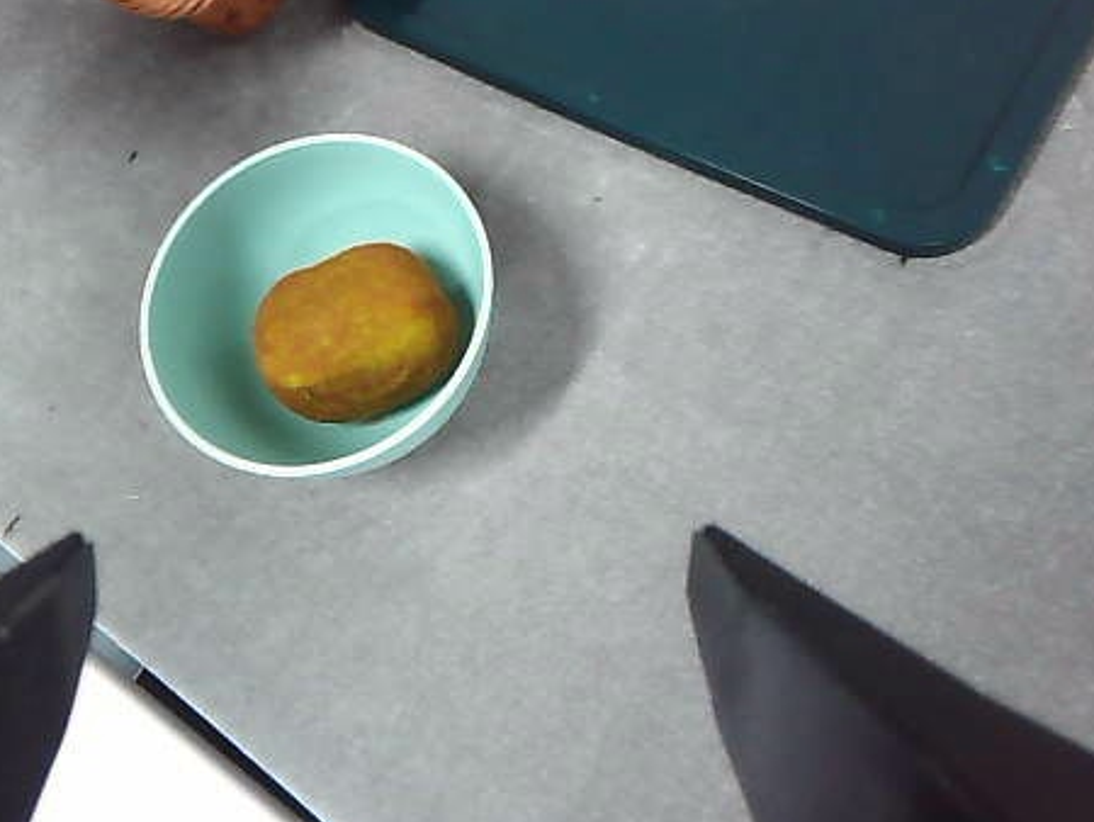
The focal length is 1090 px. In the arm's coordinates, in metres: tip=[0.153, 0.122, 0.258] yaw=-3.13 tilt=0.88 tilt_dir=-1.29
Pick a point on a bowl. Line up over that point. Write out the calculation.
Bowl: at (305, 198)
Where the gripper would land: (628, 751)
Error right in the picture ≈ -0.095 m
Error up in the picture ≈ 0.181 m
Picture right, in the arm's axes = (cos(yaw), sin(yaw)) = (cos(-3.13), sin(-3.13)) = (-1.000, -0.012)
Picture up, in the arm's axes = (-sin(yaw), cos(yaw)) = (0.012, -1.000)
Move = error right × picture right + error up × picture up = -0.095 × (-1.000, -0.012) + 0.181 × (0.012, -1.000) = (0.097, -0.180) m
New position = tip + move = (0.153, 0.122) + (0.097, -0.180) = (0.250, -0.058) m
Length of the move = √(0.097² + (-0.180)²) = 0.204 m
Lined up before moving (within 0.02 m)? 0.204 ≥ 0.02, so no
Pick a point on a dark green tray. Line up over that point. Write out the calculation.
Dark green tray: at (835, 8)
Where the gripper would land: (628, 751)
Error right in the picture ≈ 0.096 m
Error up in the picture ≈ 0.249 m
Picture right, in the arm's axes = (cos(yaw), sin(yaw)) = (cos(-3.13), sin(-3.13)) = (-1.000, -0.012)
Picture up, in the arm's axes = (-sin(yaw), cos(yaw)) = (0.012, -1.000)
Move = error right × picture right + error up × picture up = 0.096 × (-1.000, -0.012) + 0.249 × (0.012, -1.000) = (-0.093, -0.250) m
New position = tip + move = (0.153, 0.122) + (-0.093, -0.250) = (0.060, -0.128) m
Length of the move = √((-0.093)² + (-0.250)²) = 0.267 m
Lined up before moving (within 0.02 m)? 0.267 ≥ 0.02, so no
